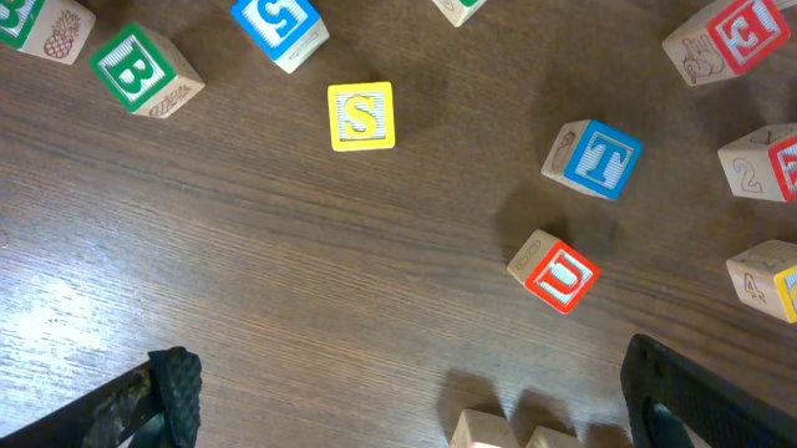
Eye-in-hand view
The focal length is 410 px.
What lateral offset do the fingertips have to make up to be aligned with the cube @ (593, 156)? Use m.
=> 0.095 m to the right.
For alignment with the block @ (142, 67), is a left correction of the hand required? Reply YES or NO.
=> YES.
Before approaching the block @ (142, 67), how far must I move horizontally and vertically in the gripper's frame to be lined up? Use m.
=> 0.118 m to the left; 0.056 m up.
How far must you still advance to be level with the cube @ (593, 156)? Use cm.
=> 12.0 cm.
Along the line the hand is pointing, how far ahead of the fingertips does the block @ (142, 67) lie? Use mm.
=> 127 mm.
